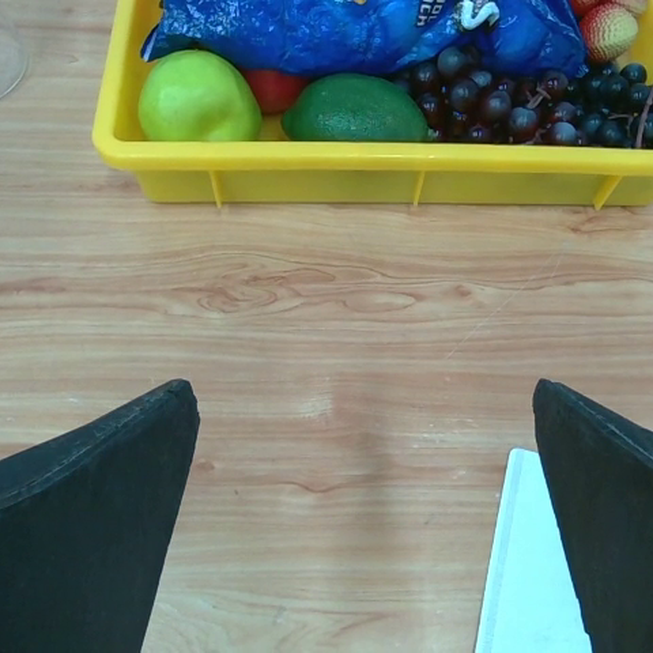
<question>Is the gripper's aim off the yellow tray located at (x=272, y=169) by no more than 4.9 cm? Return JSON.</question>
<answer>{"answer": false}</answer>
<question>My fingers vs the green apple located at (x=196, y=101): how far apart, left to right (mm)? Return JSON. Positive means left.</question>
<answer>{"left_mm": 92}</answer>
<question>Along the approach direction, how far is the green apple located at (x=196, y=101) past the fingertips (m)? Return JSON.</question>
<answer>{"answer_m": 0.221}</answer>
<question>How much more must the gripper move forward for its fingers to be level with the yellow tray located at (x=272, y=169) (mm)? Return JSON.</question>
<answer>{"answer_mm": 195}</answer>
